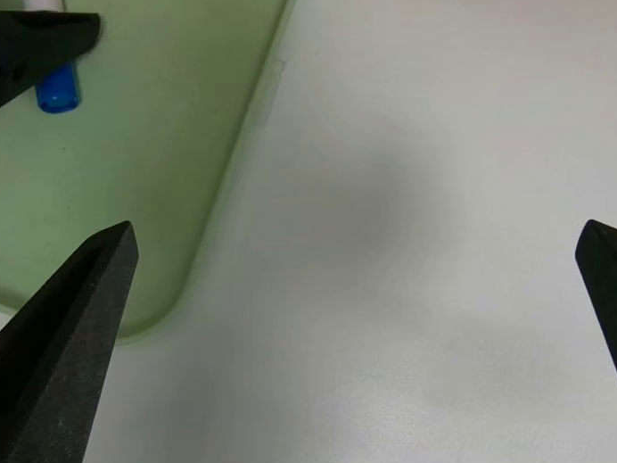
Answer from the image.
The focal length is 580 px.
<question>How far away does the point at [289, 357] sit from the point where this was shot? No need to be exact.</question>
<answer>0.24 m.</answer>
<question>Next, the distance between the green tray at pixel [157, 171] and the white worktop at pixel [488, 208]. No need to be exact.</question>
<answer>0.14 m.</answer>
<question>Need the farther of the point at [69, 327] and the green tray at pixel [157, 171] from the camera.</question>
<answer>The green tray at pixel [157, 171].</answer>
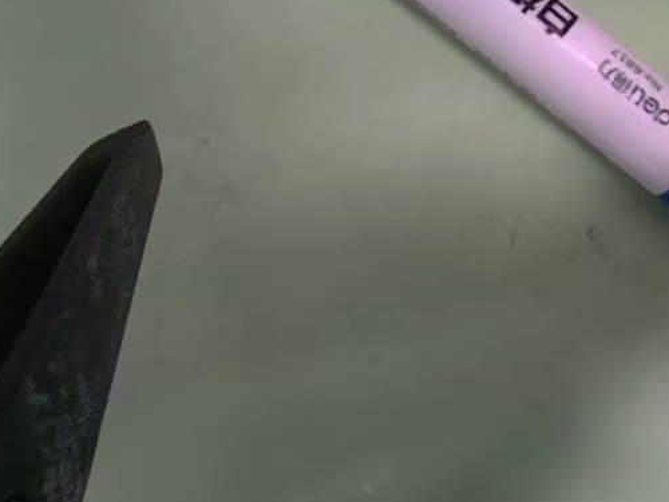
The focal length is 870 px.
<question>How far away does the point at [64, 242] sit from the point where this was shot? No need to be exact.</question>
<answer>0.10 m.</answer>
<question>Next, the distance between the point at [614, 416] and the point at [64, 242]. No need to be exact.</question>
<answer>0.10 m.</answer>
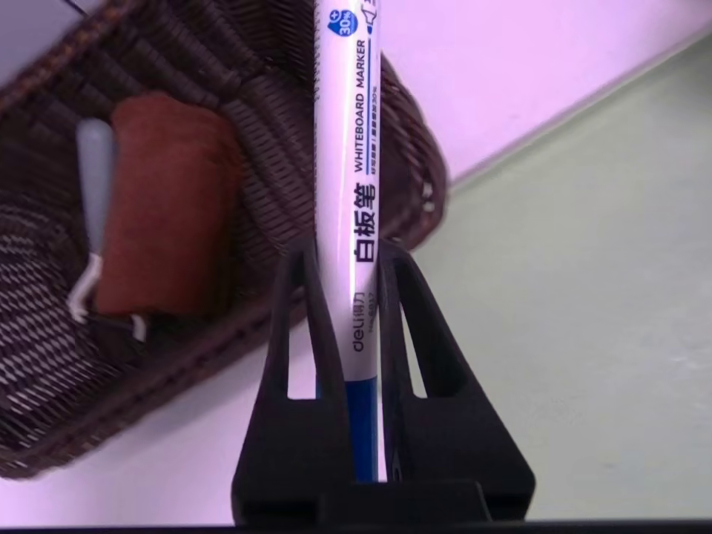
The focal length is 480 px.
<question>How far away does the point at [622, 162] sit from the point where this was shot? No need to be exact.</question>
<answer>0.29 m.</answer>
<question>Next, the distance between the white marker at pixel [346, 147] and the point at [326, 278]. No need to be exact.</question>
<answer>0.03 m.</answer>
